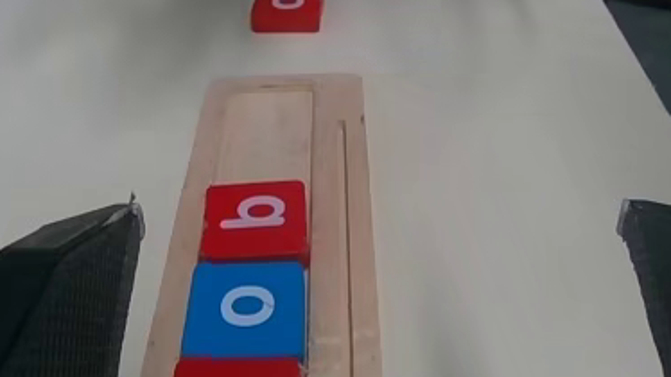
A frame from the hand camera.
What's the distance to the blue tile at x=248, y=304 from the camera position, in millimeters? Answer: I'd estimate 186 millimeters.
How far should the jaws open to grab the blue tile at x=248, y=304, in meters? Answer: I'd say 0.031 meters.
